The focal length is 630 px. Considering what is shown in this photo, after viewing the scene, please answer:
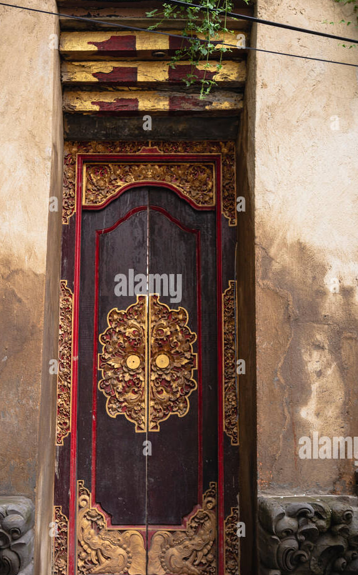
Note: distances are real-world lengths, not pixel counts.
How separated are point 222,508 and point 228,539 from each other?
0.72 ft

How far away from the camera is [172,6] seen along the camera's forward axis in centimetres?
443

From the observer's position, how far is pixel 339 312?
424 cm

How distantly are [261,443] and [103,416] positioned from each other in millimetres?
1332

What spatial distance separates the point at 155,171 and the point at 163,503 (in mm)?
2601

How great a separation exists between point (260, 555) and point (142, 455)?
4.03 ft

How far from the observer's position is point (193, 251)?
504 centimetres

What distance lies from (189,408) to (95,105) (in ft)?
7.95

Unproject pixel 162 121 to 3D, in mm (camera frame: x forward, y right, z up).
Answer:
(4983, -134, 1291)

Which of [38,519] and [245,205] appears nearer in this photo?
[38,519]

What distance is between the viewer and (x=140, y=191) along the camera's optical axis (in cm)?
512

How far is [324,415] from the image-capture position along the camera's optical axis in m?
4.10

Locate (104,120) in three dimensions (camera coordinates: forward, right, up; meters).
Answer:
(4.97, -0.59, 1.30)

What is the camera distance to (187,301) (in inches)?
196

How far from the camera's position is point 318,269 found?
4.28m

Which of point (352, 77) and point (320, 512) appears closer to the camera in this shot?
point (320, 512)

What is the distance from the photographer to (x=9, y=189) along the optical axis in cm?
421

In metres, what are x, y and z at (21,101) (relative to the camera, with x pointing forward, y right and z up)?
(4.31, -1.07, 1.26)

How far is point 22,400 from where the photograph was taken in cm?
398

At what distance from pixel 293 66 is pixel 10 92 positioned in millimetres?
1959
